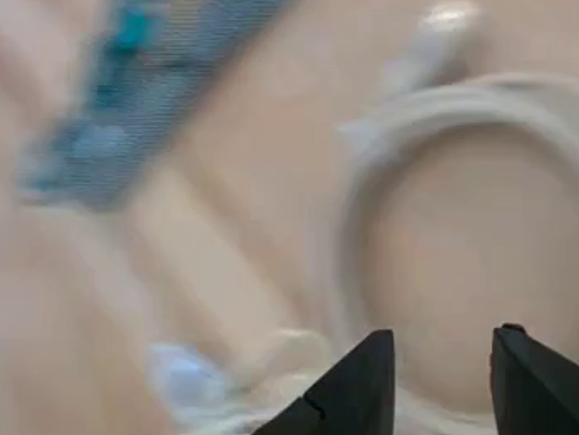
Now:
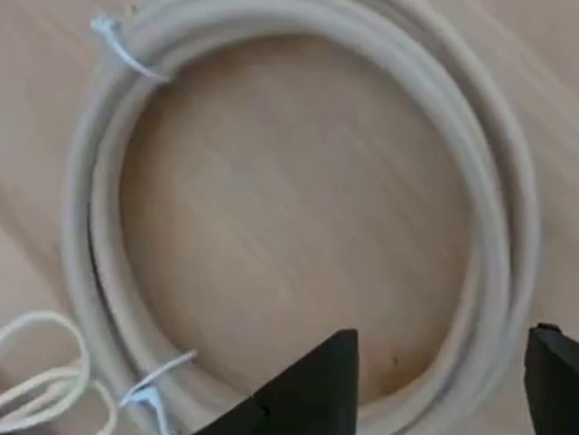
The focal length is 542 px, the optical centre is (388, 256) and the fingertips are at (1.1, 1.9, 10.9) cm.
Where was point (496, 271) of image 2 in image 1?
out of view
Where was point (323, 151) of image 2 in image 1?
[505, 209]
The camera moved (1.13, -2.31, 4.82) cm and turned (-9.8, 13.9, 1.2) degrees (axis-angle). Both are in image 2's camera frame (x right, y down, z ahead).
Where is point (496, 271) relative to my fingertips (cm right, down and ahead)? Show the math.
In image 1: out of view, so can't triangulate
Depth ≈ 13.2 cm
Right of the camera = (x - centre x) * depth / focal length = (496 - 388) * 13.2 / 542 = 2.6 cm
Down from the camera = (y - centre y) * depth / focal length = (271 - 256) * 13.2 / 542 = 0.4 cm
From the fingertips = (right, down, depth) - fingertips = (2.6, 0.4, 13.2) - (1.1, 1.9, 10.9) = (1.5, -1.5, 2.3) cm
Between the fingers? no
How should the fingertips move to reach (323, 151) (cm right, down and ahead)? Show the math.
In image 1: (505, 209)
Lens distortion: small
Corrected for the turn = (505, 209) rotated by (9.8, -13.9, -1.2) degrees = (371, 114)
Disparity in x = 371 - 323 = 48 px
Pixels from centre = 371 - 388 = -17 px
Depth = (focal length * move right - pixels from centre * move ahead) / disparity = (542 * 1.13 - (-17) * 4.82) / 48 = (612.46 - (-81.94)) / 48 = 694.4 / 48 = 14.5 cm
Right of the camera = (x - centre x) * depth / focal length = (323 - 388) * 14.5 / 542 = -1.7 cm
Down from the camera = (y - centre y) * depth / focal length = (151 - 256) * 14.5 / 542 = -2.8 cm
From the fingertips = (right, down, depth) - fingertips = (-1.7, -2.8, 14.5) - (1.1, 1.9, 10.9) = (-2.8, -4.7, 3.6) cm
Between the fingers? no
